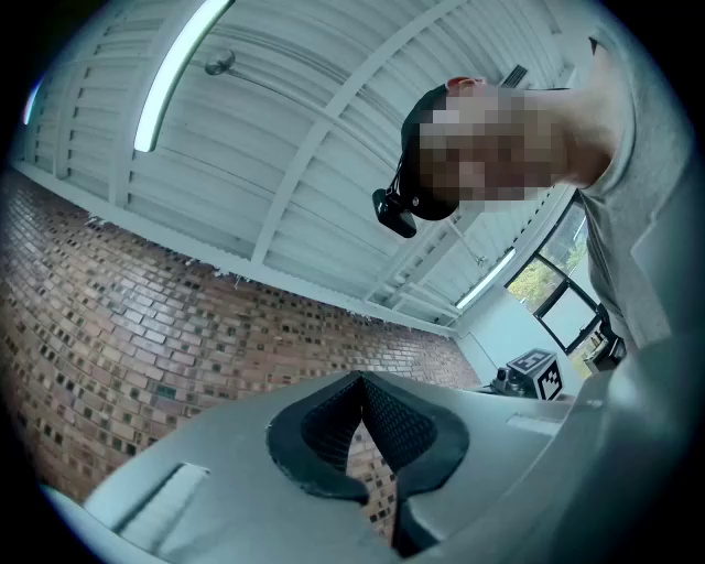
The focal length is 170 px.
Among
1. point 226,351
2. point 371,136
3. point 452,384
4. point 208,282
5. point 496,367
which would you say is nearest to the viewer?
point 226,351

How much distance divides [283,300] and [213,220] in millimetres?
1030

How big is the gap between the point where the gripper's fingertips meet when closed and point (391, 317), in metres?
1.962

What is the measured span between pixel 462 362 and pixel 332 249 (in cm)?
264.5

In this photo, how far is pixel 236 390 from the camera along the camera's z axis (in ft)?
1.997

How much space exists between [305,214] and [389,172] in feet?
2.792

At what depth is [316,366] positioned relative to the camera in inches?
38.80

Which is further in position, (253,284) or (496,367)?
(496,367)

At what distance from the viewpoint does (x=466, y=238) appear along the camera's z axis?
1904 mm

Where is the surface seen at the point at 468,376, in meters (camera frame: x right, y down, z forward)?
(1.745, 1.437, 2.069)

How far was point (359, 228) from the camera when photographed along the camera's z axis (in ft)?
5.310

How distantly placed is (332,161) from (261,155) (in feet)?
1.883

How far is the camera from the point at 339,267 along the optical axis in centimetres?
184.2

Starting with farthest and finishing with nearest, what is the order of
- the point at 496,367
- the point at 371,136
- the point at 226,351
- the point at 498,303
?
the point at 498,303 > the point at 496,367 > the point at 371,136 > the point at 226,351

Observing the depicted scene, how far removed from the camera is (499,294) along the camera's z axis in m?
2.474

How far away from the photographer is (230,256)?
1.214 meters

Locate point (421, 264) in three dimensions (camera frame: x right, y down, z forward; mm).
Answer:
(859, -237, 2069)

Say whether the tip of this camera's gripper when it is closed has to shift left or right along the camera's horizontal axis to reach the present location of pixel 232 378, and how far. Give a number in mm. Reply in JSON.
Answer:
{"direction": "left", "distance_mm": 608}

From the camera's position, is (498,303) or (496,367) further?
(498,303)

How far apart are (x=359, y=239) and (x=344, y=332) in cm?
93.8

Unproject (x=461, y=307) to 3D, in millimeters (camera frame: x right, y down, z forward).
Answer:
(1901, 447, 2682)

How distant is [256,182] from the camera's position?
3.736 ft

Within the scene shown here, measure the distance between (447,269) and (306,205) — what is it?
77.49 inches

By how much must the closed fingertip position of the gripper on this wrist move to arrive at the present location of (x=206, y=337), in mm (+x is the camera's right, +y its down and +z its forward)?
(-800, 238, 577)

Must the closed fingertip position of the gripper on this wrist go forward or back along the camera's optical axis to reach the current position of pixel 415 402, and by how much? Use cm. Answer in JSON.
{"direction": "back", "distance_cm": 4.7}

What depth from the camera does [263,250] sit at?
1338mm

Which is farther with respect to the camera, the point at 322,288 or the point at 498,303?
the point at 498,303
